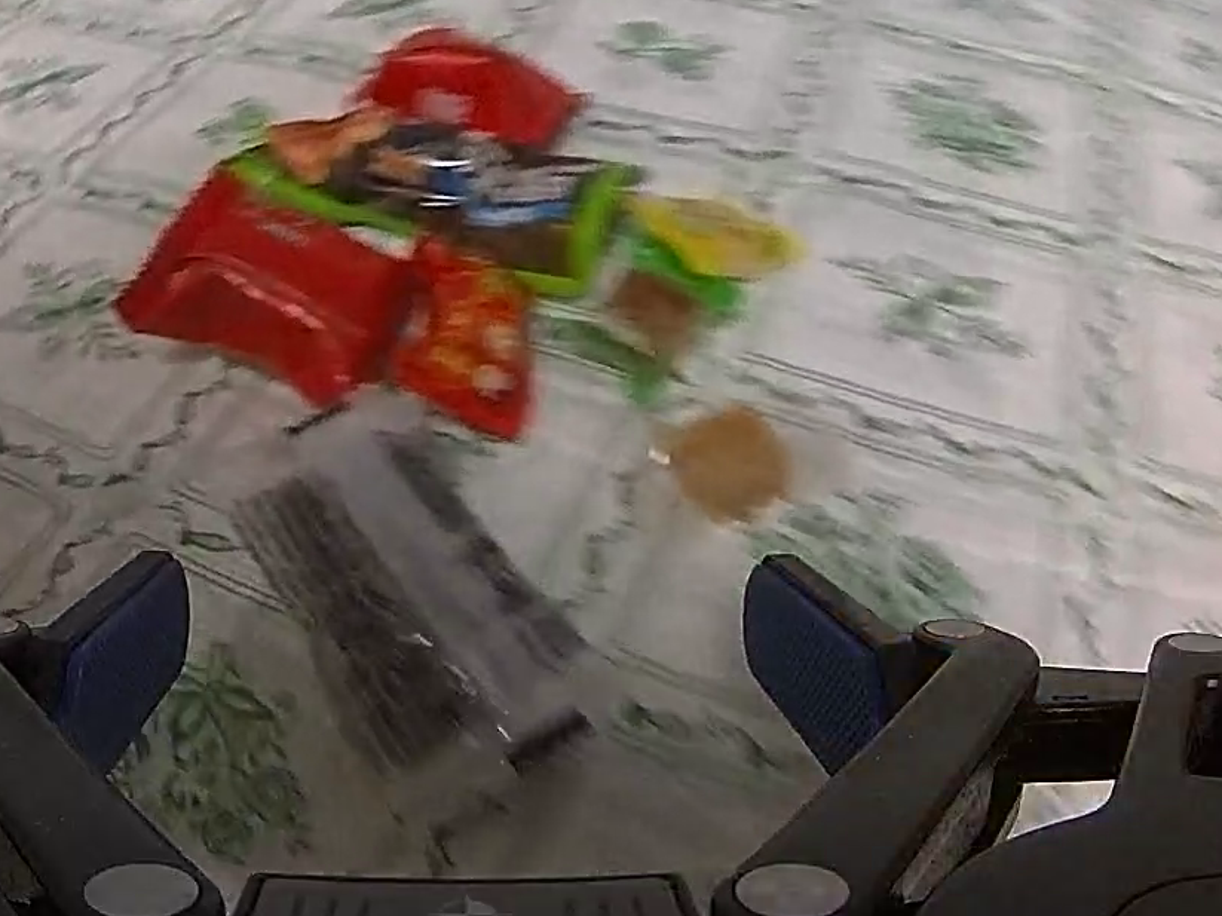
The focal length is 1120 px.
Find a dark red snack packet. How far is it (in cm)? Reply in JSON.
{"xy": [273, 287], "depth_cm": 24.2}
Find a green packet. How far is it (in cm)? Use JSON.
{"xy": [545, 213], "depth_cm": 27.2}
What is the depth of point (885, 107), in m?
0.324
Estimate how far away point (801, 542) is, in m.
0.215
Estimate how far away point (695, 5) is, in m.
0.374
